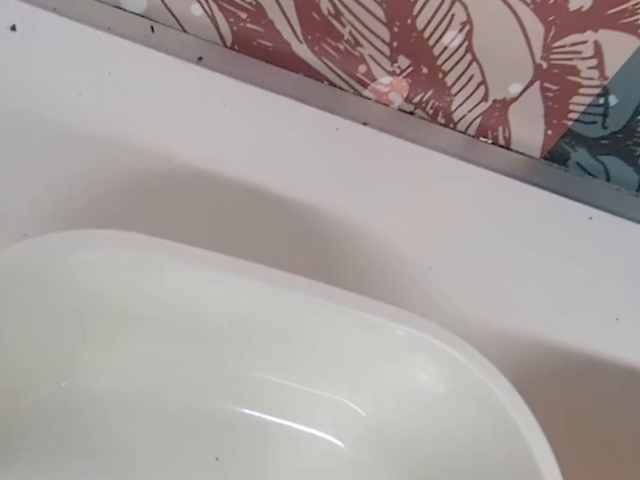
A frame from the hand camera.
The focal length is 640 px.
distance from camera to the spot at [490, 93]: 12.7 inches
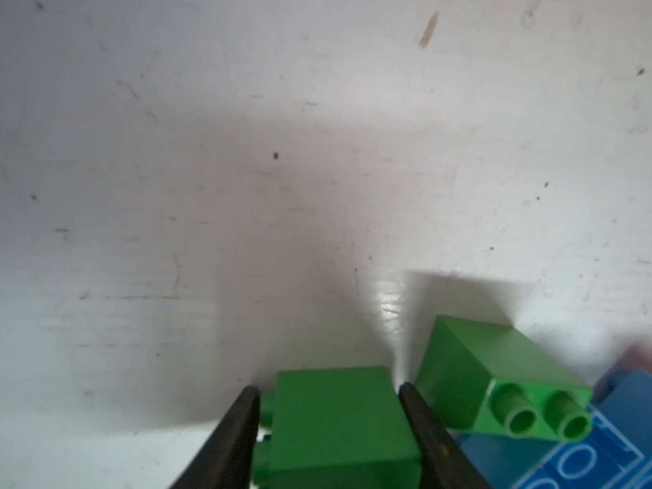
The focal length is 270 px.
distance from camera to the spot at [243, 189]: 3.1 inches
